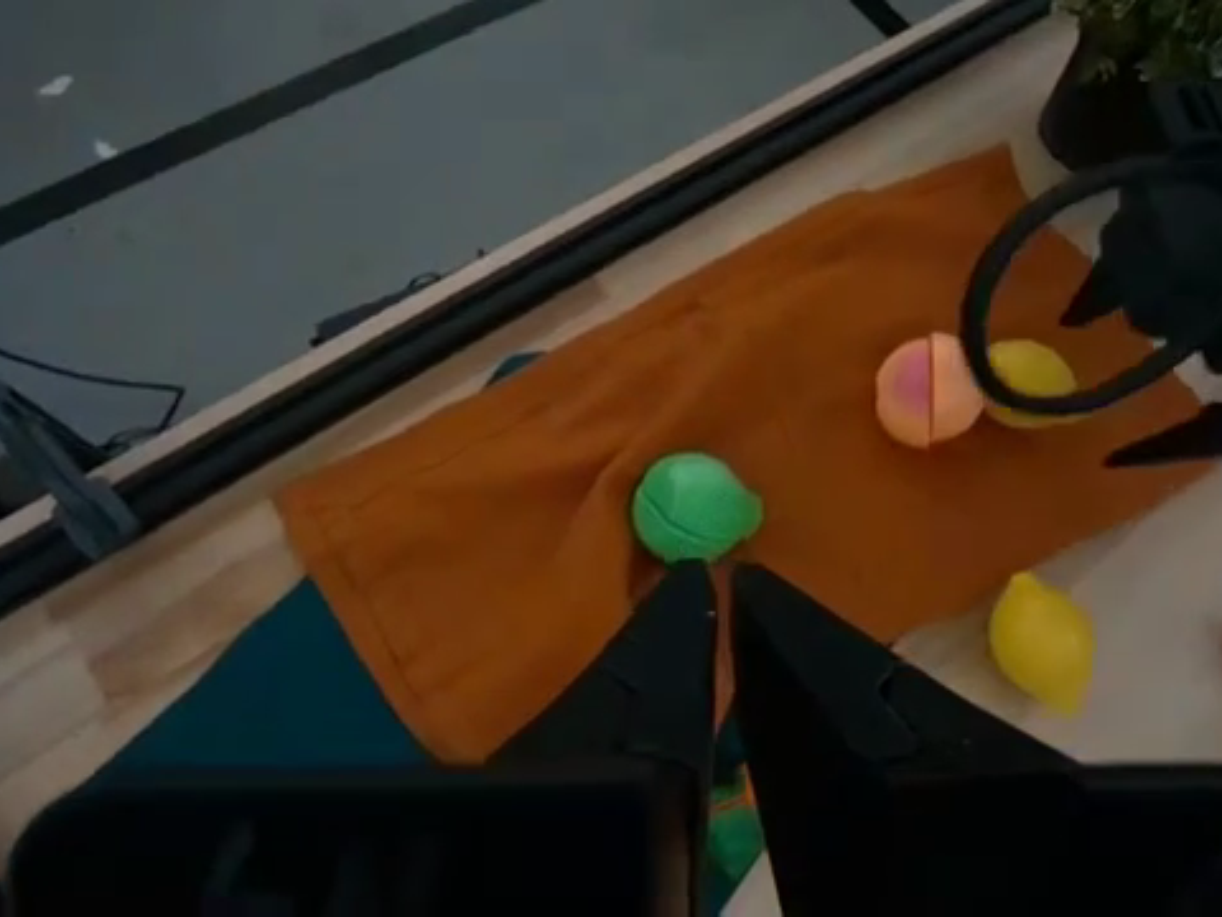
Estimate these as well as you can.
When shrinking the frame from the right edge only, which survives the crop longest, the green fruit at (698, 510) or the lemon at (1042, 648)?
the green fruit
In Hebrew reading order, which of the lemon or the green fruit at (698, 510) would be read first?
the lemon
